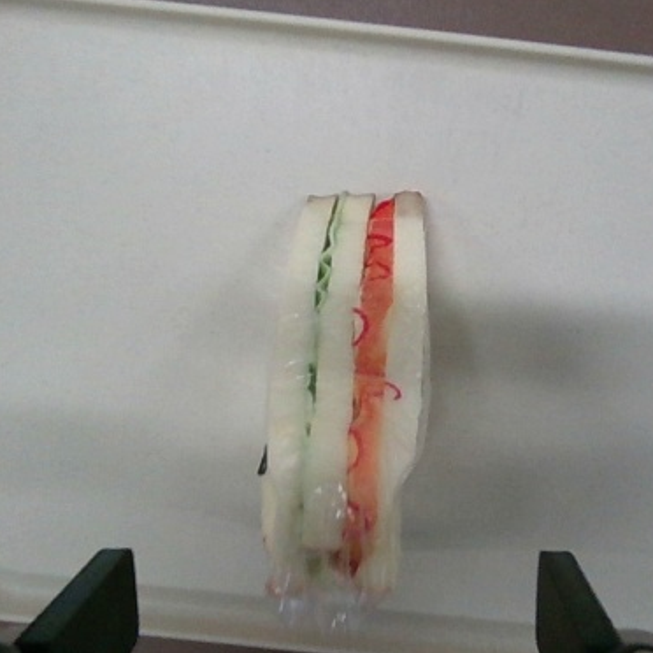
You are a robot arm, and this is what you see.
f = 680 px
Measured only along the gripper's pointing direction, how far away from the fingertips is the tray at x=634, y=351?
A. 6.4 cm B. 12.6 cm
B
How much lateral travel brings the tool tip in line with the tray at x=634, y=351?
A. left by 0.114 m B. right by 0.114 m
B
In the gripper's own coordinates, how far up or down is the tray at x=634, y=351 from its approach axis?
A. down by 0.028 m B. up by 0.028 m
B
